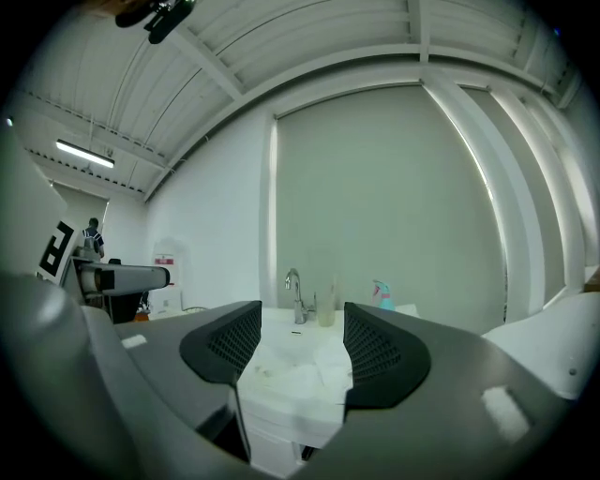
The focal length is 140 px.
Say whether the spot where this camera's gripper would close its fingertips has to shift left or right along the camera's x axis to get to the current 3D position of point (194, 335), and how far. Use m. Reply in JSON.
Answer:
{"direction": "left", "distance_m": 0.035}

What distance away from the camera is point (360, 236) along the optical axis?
0.769 metres

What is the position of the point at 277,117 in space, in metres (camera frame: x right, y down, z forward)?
(-0.243, -1.248, 1.239)

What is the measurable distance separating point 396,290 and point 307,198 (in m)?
0.770

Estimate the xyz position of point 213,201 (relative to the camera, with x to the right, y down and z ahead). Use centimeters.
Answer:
(-77.1, -30.1, 111.3)

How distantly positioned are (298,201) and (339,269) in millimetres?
525

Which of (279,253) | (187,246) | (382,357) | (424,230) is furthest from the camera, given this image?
(187,246)

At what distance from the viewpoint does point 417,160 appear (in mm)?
703

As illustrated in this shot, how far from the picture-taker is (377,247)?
0.724 m

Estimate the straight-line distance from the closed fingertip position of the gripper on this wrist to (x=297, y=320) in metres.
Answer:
0.582

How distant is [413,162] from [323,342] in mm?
1113

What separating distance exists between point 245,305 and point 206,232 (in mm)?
1242

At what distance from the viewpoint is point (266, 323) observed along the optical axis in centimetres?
60.4

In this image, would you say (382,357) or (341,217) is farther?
(341,217)

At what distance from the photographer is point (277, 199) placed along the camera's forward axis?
1.033 meters

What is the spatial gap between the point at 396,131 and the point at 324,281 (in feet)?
3.840

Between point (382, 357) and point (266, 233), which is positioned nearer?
point (382, 357)

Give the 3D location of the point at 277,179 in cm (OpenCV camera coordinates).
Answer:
(-18.1, -44.1, 107.0)

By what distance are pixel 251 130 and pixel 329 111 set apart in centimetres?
74.4

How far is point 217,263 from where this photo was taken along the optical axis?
94.4 centimetres

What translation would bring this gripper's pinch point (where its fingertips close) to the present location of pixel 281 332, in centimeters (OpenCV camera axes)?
(-7.5, 36.5, 43.0)

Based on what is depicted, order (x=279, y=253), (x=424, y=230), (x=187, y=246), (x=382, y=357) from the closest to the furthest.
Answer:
(x=382, y=357) → (x=424, y=230) → (x=279, y=253) → (x=187, y=246)

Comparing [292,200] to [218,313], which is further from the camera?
[292,200]

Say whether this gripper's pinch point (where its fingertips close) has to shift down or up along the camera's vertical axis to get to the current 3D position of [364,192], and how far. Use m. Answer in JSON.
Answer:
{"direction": "up", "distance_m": 0.314}

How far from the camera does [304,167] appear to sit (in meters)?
1.002

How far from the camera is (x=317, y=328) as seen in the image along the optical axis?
0.533 m

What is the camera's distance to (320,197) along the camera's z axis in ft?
2.975
